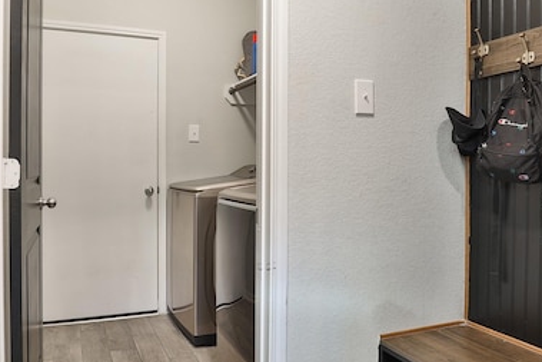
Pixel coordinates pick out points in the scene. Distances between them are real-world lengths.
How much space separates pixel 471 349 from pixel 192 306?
1.55 metres

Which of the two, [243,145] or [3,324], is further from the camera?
[243,145]

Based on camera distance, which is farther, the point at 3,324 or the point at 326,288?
the point at 326,288

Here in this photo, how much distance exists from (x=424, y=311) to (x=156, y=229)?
1938mm

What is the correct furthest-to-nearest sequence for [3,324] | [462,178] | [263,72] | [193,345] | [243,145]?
1. [243,145]
2. [193,345]
3. [462,178]
4. [263,72]
5. [3,324]

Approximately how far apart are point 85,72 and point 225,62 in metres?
1.02

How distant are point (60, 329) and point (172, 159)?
1.36 metres

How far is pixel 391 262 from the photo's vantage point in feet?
5.52

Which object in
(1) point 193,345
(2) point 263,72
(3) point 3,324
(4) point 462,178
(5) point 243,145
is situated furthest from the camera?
(5) point 243,145

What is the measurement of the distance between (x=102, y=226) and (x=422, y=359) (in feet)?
7.19

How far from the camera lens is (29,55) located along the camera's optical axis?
1.46m

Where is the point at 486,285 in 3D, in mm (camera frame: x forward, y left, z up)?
(1760, -822, -401)

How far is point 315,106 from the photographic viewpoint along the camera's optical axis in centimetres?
152

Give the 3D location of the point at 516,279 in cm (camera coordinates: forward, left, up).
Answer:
(165, -87, -35)

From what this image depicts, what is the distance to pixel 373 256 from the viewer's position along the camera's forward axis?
5.40ft

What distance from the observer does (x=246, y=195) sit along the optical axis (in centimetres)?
189

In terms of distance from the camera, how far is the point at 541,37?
154 cm

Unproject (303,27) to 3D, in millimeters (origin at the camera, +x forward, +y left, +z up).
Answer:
(1493, -107, 527)

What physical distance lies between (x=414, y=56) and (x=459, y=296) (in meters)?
0.98

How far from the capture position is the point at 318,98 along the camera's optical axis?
60.1 inches

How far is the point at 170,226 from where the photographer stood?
3041 millimetres

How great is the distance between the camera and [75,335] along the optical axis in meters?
2.65
